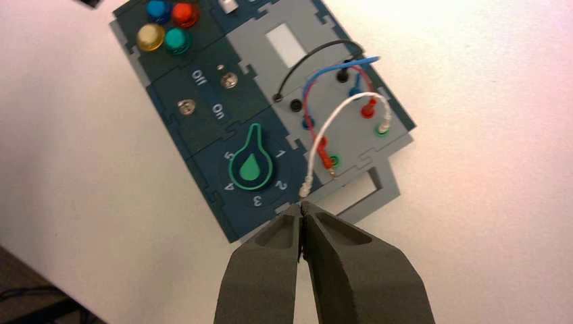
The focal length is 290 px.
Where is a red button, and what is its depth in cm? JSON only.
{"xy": [190, 18], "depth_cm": 31.8}
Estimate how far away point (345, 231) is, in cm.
10.0
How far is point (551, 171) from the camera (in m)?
0.337
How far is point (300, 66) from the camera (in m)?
0.301
